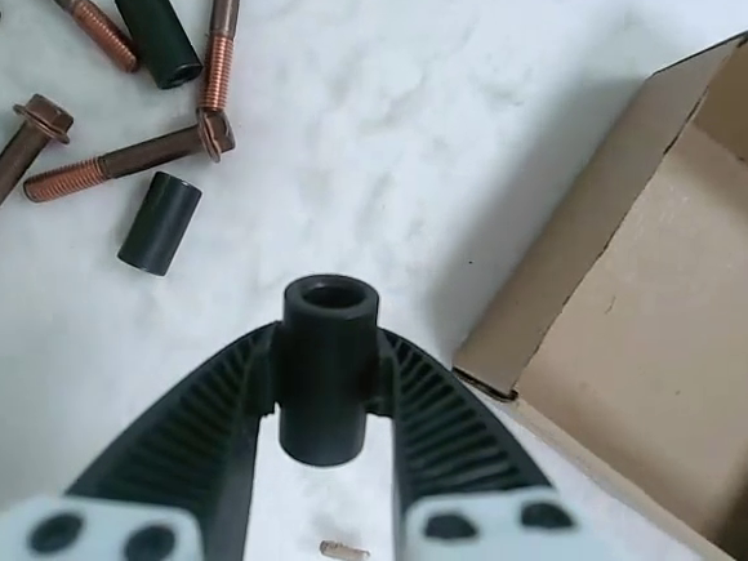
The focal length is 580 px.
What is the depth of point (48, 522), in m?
0.073
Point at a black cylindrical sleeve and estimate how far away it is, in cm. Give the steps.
Pixel: (329, 387)
Opposite edges: (328, 275), (328, 466)
Size in pixels = 466 - 275 = 191 px
Actual size ~ 4.1 cm
Distance = focal length * actual size / size in pixels = 580 * 4.1 / 191 = 12.5 cm
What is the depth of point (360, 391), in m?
0.120
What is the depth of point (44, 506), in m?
0.076
